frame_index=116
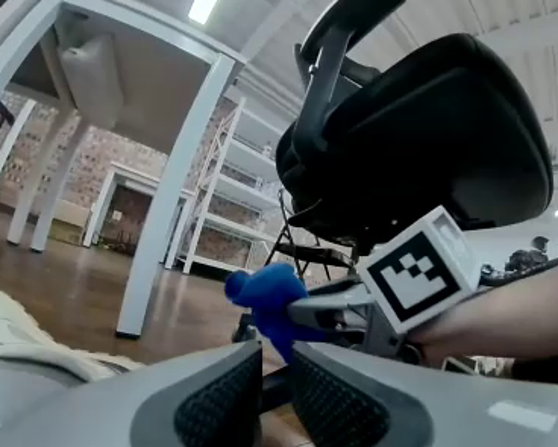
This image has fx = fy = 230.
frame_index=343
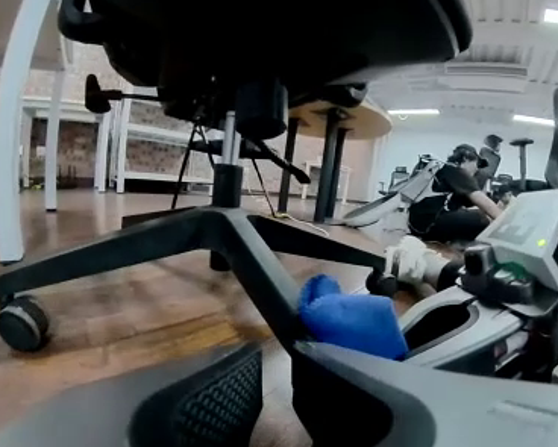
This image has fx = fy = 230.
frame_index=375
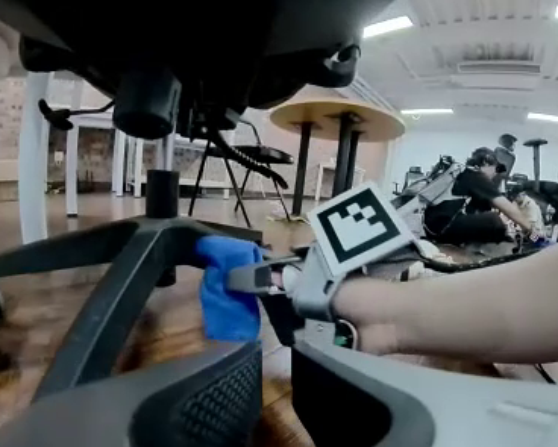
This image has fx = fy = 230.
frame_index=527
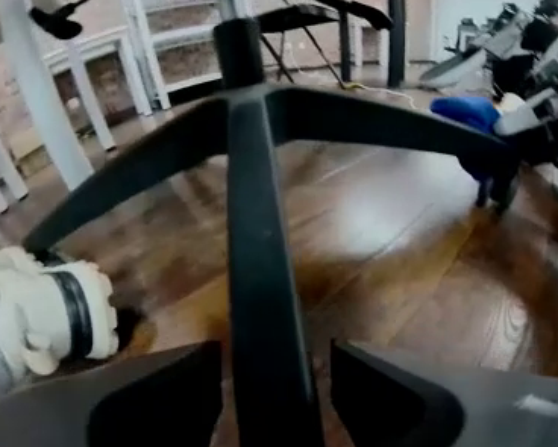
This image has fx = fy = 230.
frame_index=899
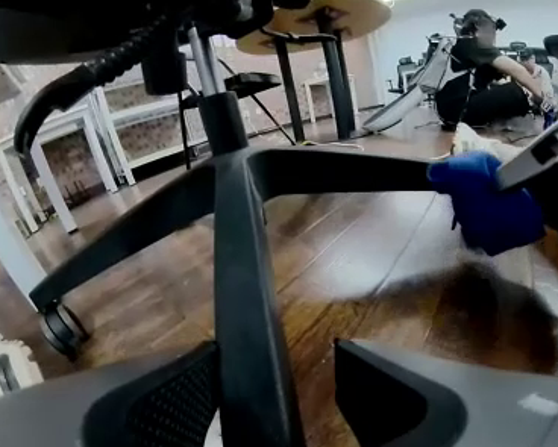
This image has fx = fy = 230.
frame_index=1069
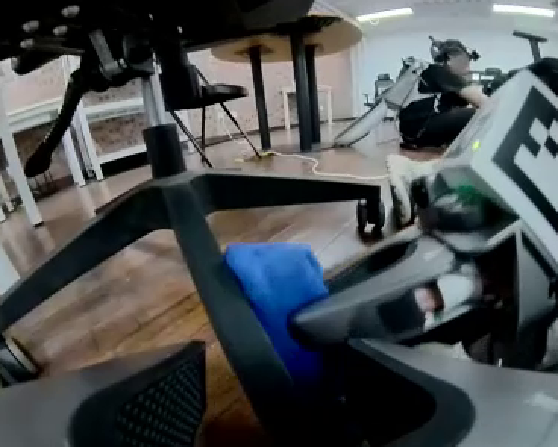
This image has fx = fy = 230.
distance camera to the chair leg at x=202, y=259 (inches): 7.0
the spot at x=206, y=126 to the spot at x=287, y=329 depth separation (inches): 110.1
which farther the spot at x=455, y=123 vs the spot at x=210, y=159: spot at x=210, y=159
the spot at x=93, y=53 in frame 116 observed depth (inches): 17.0
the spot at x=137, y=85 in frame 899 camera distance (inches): 81.1
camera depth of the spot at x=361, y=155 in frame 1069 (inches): 45.6
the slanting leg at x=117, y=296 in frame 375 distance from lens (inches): 6.3
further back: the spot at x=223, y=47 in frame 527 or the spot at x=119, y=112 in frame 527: spot at x=119, y=112 in frame 527
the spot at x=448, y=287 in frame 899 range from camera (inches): 8.7
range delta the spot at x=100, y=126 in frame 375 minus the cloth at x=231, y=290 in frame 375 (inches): 56.1
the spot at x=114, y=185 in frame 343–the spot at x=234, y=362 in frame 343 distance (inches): 101.7
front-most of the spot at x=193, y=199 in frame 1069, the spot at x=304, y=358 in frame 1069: spot at x=304, y=358 in frame 1069
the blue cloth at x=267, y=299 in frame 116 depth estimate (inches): 10.1
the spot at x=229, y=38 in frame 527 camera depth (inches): 7.1
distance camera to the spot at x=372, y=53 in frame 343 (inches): 9.6
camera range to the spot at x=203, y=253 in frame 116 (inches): 106.9
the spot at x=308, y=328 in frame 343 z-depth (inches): 6.0
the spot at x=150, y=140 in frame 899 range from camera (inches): 90.1
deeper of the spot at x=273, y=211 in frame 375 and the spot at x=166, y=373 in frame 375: spot at x=273, y=211 in frame 375
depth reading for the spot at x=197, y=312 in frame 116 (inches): 31.4
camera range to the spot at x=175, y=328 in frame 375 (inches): 12.7
